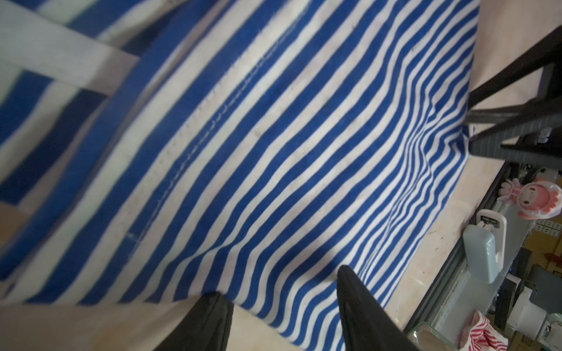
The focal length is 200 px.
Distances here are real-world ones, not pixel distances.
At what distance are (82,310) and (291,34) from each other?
0.381 feet

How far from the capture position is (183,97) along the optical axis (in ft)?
0.184

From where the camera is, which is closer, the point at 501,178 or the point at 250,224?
the point at 250,224

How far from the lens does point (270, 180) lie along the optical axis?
82mm

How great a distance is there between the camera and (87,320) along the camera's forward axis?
0.237 feet

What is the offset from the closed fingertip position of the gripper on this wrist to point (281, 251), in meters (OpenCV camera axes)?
(-0.001, -0.010, 0.011)

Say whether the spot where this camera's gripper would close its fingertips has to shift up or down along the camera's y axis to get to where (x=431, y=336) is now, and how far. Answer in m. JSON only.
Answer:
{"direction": "down", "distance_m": 0.145}

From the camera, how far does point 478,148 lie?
0.126 meters

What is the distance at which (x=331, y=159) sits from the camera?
0.092 m

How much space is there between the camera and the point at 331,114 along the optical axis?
83 millimetres

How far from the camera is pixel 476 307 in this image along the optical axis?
444 mm

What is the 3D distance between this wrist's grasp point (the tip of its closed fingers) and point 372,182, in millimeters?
67

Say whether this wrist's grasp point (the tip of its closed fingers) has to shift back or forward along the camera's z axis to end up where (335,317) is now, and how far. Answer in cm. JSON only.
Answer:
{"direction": "forward", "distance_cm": 4.8}

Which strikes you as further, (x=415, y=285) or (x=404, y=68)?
(x=415, y=285)

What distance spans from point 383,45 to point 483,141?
9.7 centimetres

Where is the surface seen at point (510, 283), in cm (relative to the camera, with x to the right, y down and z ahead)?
(65.7, 31.4, 56.8)

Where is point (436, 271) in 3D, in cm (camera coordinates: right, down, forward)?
(20.3, 12.9, 26.1)

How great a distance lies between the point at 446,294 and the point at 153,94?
0.415 m

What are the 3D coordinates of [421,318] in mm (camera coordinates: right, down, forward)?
(187, 191, 267)

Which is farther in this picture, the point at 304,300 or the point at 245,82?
the point at 304,300

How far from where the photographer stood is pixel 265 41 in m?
0.061

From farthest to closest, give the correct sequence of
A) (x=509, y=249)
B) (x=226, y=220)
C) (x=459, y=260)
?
(x=509, y=249) > (x=459, y=260) > (x=226, y=220)

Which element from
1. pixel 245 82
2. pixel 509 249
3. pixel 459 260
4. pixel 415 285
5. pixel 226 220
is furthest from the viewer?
pixel 509 249

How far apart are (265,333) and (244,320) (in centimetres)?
2.2

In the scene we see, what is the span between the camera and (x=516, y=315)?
2.289 feet

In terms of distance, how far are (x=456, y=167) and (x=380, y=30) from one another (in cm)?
13.0

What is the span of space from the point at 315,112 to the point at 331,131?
0.012 meters
